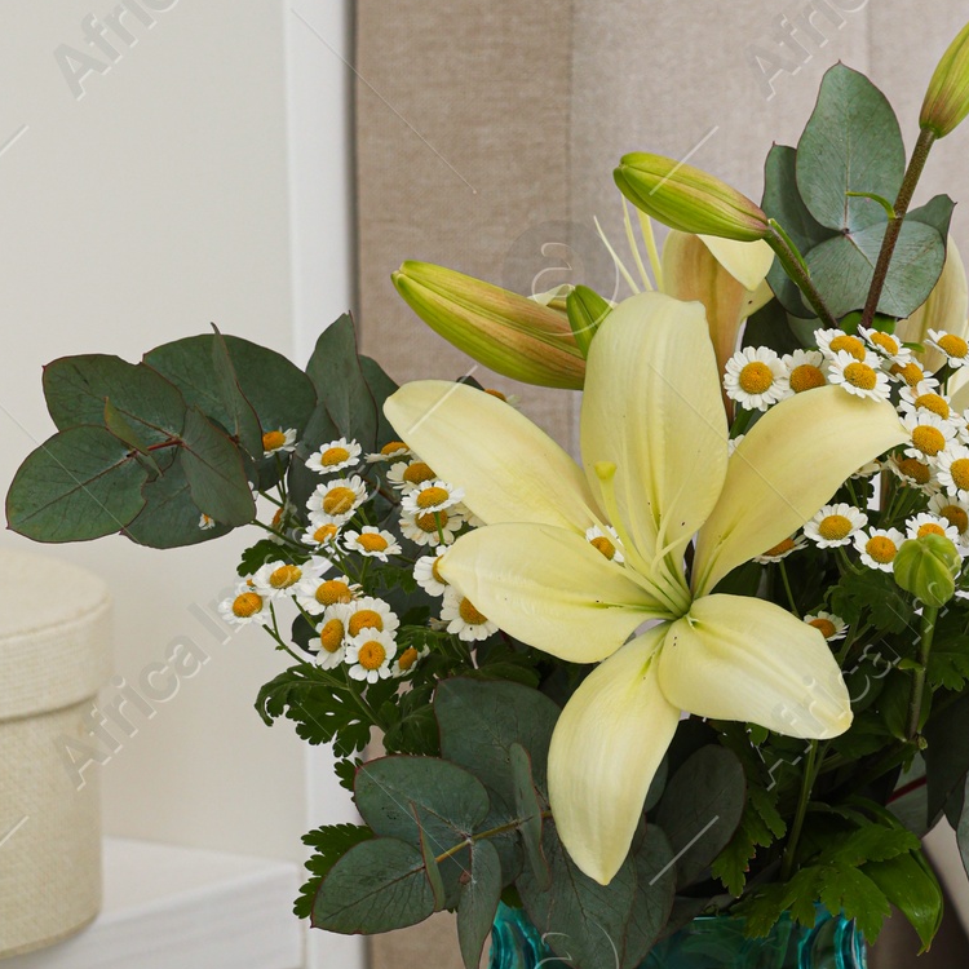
Would a ruler show the white lily flower at 660,540 as wider than 0.7 ft?
No.

How far is the yellow lily petal at 654,427 from me, looking through this camera in feet? No need to be exact. Reply in plain English.
Estimated at 5 ft.

The white lily flower at 660,540 is how far from the camera in feet? No need to be exact. Reply in plain English.
Estimated at 5 ft.

